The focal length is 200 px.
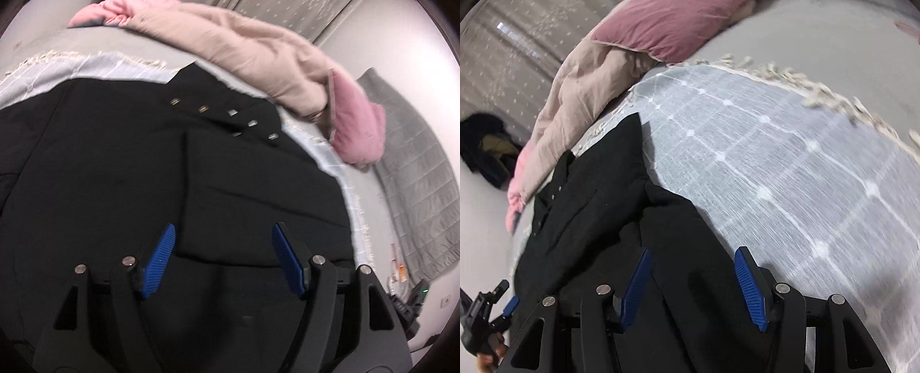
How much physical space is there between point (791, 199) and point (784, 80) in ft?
0.604

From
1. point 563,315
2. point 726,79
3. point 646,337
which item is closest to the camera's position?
point 563,315

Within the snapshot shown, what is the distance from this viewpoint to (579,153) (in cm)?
51.1

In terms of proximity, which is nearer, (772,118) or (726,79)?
(772,118)

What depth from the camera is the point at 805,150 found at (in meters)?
0.166

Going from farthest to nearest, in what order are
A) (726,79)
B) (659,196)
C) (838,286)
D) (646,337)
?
1. (726,79)
2. (659,196)
3. (646,337)
4. (838,286)

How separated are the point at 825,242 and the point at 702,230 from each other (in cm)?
10.2

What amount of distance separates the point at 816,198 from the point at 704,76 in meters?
0.302

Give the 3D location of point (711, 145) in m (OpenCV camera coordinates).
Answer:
(0.027, -0.050, 0.237)

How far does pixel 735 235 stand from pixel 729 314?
0.228 feet

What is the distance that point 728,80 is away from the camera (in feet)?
0.943

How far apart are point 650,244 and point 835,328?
0.165 meters

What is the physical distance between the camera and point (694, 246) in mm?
155

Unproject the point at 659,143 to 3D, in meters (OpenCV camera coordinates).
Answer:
(-0.047, -0.067, 0.301)

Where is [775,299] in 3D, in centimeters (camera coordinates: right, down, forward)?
(3.6, 4.6, 6.6)

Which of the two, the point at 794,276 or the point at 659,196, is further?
the point at 659,196

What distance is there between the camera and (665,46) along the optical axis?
440 millimetres

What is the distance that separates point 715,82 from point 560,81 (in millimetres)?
699

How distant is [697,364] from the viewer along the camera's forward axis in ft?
0.324

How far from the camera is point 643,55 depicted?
0.523 metres

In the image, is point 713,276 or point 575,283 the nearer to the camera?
point 713,276

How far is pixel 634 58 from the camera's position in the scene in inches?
20.63

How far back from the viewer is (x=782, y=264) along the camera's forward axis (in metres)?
0.130
